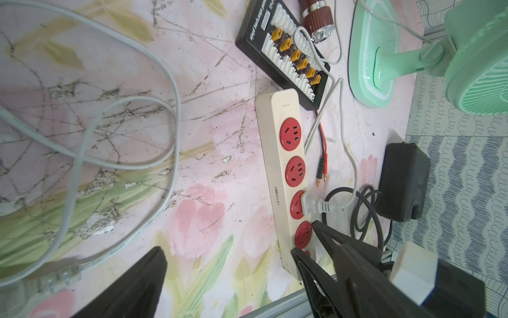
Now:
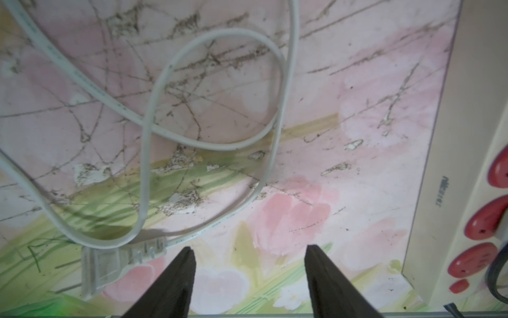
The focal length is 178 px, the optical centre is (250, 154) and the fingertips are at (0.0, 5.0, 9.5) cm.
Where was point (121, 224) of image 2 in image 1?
[23, 261]
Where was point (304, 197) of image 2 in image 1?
[204, 199]
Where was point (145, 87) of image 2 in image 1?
[75, 129]
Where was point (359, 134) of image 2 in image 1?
[228, 152]
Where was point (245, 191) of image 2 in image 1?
[158, 201]
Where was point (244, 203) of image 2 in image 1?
[158, 212]
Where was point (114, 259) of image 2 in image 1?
[17, 293]
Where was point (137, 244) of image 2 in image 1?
[45, 276]
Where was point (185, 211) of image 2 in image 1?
[104, 230]
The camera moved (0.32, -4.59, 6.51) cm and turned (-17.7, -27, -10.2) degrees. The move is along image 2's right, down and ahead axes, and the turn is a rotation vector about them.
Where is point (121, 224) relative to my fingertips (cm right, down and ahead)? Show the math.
Match in image 1: (23, 261)
Lens distortion: small
Without the rotation = (23, 261) rotated by (17.7, 27, 10.2) degrees = (170, 155)
Disparity in y = 155 − 224 = -69 px
Pixels from centre = 155 − 154 = 1 px
Depth = (focal length × move down − pixels from centre × move ahead) ÷ disparity = (178 × (-4.59) − 1 × 6.51) ÷ (-69) = (-817.02 − 6.51) ÷ (-69) = -823.53 ÷ (-69) = 11.9 cm
Right of the camera ≈ -8.6 cm
Down from the camera ≈ 4.3 cm
Offset = (right, down, depth) − fingertips = (-8.6, 4.3, 11.9) − (0.0, 5.0, 9.5) = (-8.6, -0.7, 2.4) cm
Would closing now pinch that exact spot? no
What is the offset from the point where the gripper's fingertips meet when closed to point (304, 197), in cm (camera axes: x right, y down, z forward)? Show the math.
Match in image 1: (204, 199)
Lens distortion: small
Without the rotation = (204, 199) rotated by (17.7, 27, 10.2) degrees = (288, 141)
Disparity in y = 141 − 197 = -56 px
Pixels from centre = 141 − 154 = -13 px
Depth = (focal length × move down − pixels from centre × move ahead) ÷ disparity = (178 × (-4.59) − (-13) × 6.51) ÷ (-56) = (-817.02 − (-84.63)) ÷ (-56) = -732.39 ÷ (-56) = 13.1 cm
Right of the camera ≈ 3.9 cm
Down from the camera ≈ 2.9 cm
Offset = (right, down, depth) − fingertips = (3.9, 2.9, 13.1) − (0.0, 5.0, 9.5) = (3.9, -2.1, 3.6) cm
Would closing now pinch that exact spot? no
